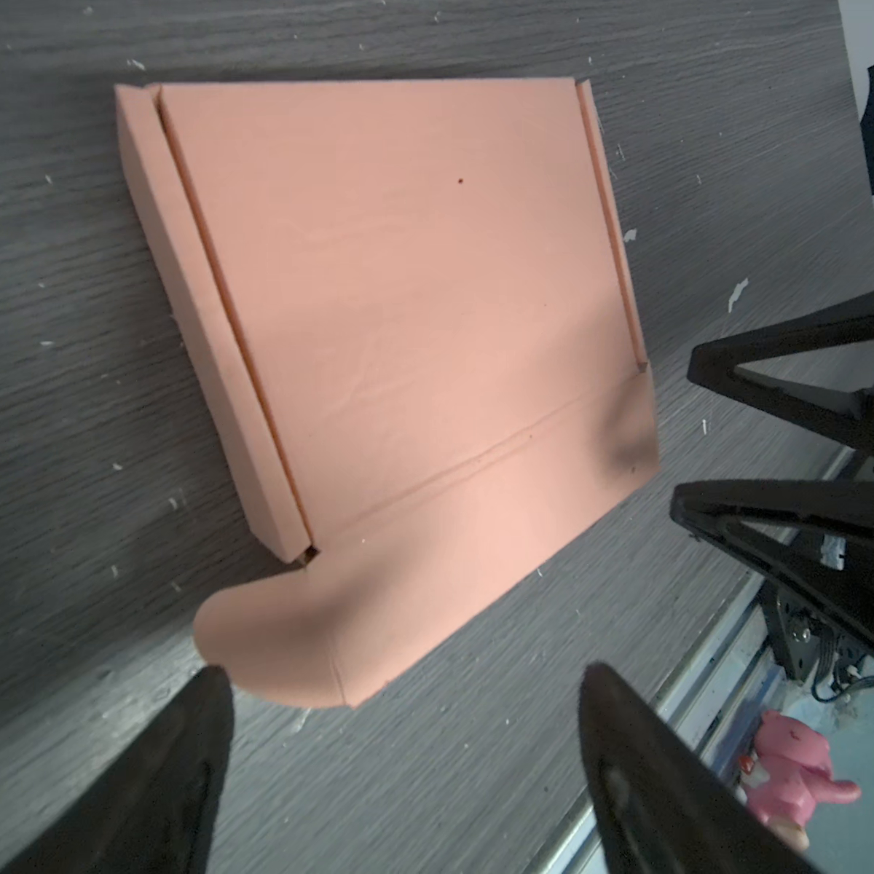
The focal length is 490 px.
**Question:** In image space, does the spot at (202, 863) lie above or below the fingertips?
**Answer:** The spot at (202, 863) appears below the fingertips in the camera image.

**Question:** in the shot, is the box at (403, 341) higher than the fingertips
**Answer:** Yes.

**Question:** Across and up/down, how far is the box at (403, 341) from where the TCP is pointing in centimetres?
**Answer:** The offset is 0.2 cm right and 4.6 cm up.

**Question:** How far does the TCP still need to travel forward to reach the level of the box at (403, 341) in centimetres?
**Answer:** Roughly 6.3 cm ahead of the tips.

